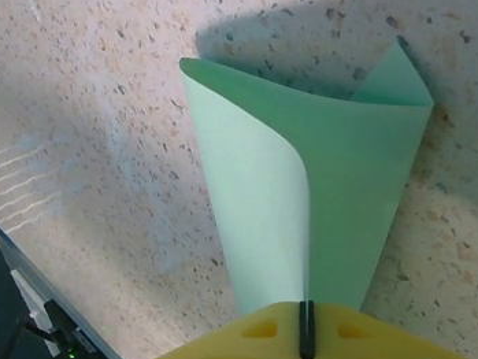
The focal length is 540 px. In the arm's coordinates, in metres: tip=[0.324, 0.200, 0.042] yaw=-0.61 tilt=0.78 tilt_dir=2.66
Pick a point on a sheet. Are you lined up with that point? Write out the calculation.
Sheet: pixel (333, 170)
Spot straight below the gripper: (425, 231)
Error right in the picture ≈ -0.025 m
Error up in the picture ≈ 0.006 m
Picture right, in the arm's axes = (cos(yaw), sin(yaw)) = (cos(-0.61), sin(-0.61)) = (0.820, -0.573)
Picture up, in the arm's axes = (-sin(yaw), cos(yaw)) = (0.573, 0.820)
Move = error right × picture right + error up × picture up = -0.025 × (0.820, -0.573) + 0.006 × (0.573, 0.820) = (-0.017, 0.019) m
Target = tip + move = (0.324, 0.200) + (-0.017, 0.019) = (0.307, 0.219) m
Length of the move = √((-0.017)² + 0.019²) = 0.025 m
Lined up (within 0.02 m)? 0.025 ≥ 0.02, so no
